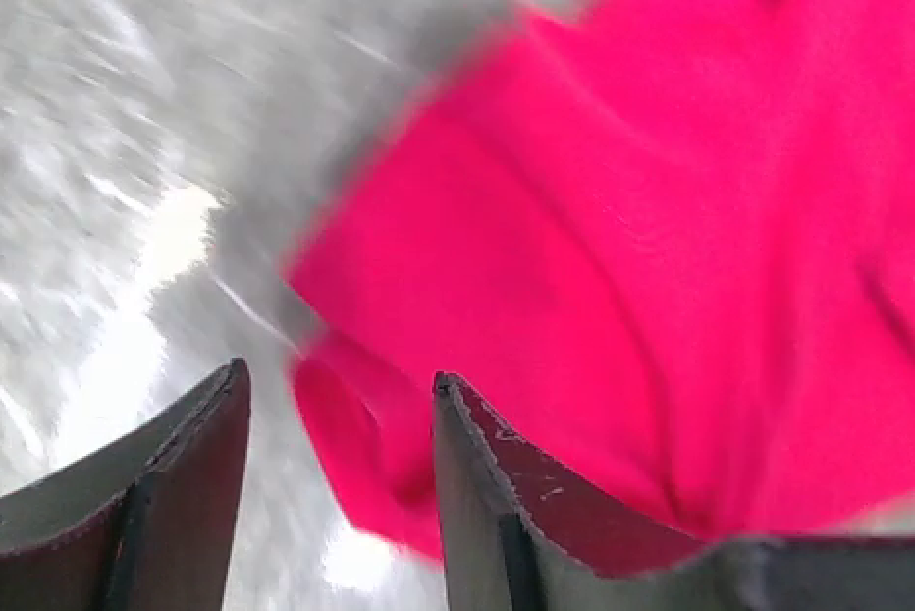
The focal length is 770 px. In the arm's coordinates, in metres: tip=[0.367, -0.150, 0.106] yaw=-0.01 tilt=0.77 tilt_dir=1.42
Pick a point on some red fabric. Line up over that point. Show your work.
Red fabric: pixel (690, 221)
Spot straight below the gripper: (318, 325)
Offset right in the picture ≈ 0.110 m
Offset up in the picture ≈ 0.031 m
Picture right, in the arm's axes = (cos(yaw), sin(yaw)) = (cos(-0.01), sin(-0.01)) = (1.000, -0.010)
Picture up, in the arm's axes = (-sin(yaw), cos(yaw)) = (0.010, 1.000)
Move = offset right × picture right + offset up × picture up = 0.110 × (1.000, -0.010) + 0.031 × (0.010, 1.000) = (0.110, 0.030) m
Goal = tip + move = (0.367, -0.150) + (0.110, 0.030) = (0.477, -0.120) m
Distance to move = √(0.110² + 0.030²) = 0.114 m
Lined up to begin with (within 0.02 m)? 0.114 ≥ 0.02, so no
